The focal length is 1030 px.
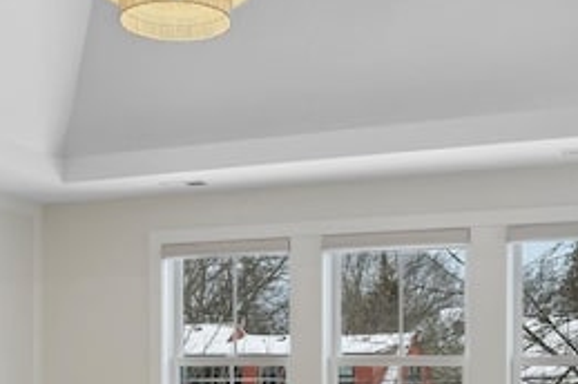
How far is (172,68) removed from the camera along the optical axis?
5.68 meters

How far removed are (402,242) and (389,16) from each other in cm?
143

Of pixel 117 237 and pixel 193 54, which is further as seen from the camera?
pixel 117 237

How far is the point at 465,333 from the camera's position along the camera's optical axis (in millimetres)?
5804

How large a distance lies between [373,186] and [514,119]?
118 cm

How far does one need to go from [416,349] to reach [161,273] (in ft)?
5.66

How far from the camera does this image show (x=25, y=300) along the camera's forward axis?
22.1ft

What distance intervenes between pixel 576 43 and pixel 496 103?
1.55 feet

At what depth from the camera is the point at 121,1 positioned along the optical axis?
337cm

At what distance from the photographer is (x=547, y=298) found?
5.72 metres

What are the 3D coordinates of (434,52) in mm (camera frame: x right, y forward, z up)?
(712, 5137, 681)

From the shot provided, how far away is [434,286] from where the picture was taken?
19.7ft

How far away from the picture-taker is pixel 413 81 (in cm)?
524

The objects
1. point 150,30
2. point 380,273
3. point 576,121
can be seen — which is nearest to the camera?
point 150,30

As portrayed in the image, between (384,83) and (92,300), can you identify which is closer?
(384,83)

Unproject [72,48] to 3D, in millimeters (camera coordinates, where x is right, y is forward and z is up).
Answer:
(-1205, 5756, 796)

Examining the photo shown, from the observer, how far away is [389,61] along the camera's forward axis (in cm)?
522

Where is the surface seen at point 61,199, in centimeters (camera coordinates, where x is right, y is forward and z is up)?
(-151, 679, -5)

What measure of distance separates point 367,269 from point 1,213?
2.39 m

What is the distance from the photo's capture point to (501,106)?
514 centimetres

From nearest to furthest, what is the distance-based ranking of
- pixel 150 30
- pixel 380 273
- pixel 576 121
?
pixel 150 30, pixel 576 121, pixel 380 273

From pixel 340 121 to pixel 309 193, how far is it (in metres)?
0.88

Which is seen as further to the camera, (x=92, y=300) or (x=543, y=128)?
(x=92, y=300)
